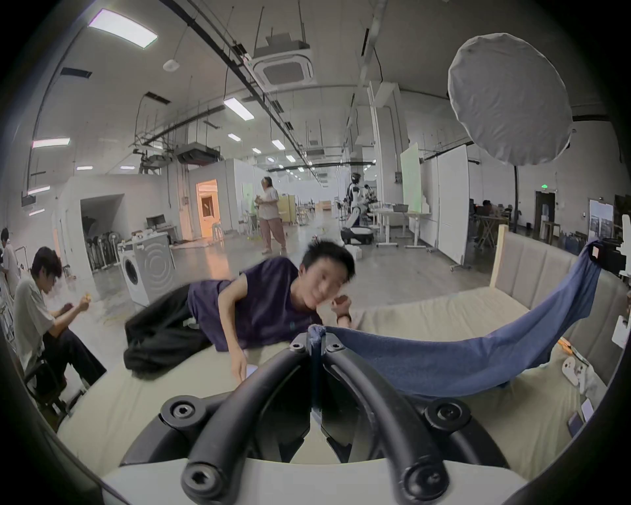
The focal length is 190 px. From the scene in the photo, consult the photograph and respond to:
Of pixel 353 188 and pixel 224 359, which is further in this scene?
pixel 353 188

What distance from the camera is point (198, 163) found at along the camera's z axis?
5558 mm

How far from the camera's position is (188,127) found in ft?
15.104

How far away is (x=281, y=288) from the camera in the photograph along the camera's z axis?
26.80 inches

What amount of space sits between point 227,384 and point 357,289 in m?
1.838

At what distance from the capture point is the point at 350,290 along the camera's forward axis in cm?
211.2

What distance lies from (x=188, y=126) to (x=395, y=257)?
24.941ft

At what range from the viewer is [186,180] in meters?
5.859

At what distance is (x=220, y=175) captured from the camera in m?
6.018

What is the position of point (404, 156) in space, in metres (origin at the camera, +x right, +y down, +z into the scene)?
(2.055, -2.262, 3.678)

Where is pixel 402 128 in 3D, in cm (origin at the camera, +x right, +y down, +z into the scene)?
(273.2, -395.9, 464.1)

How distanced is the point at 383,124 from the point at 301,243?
4457 mm

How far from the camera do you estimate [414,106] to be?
4482 millimetres

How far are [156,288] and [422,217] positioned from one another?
16.065ft

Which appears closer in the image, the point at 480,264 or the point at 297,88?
the point at 480,264

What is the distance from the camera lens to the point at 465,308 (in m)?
0.701

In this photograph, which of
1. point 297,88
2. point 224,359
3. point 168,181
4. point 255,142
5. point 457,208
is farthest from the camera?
point 255,142

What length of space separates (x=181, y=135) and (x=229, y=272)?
5803 millimetres

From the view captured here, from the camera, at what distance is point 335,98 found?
483.8cm

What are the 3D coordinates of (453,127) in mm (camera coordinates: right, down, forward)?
(5120, -4707, 4646)

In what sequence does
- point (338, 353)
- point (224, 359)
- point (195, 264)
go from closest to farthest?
point (338, 353) → point (224, 359) → point (195, 264)

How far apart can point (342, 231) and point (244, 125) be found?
5.407 metres

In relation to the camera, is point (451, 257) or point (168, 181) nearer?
point (451, 257)
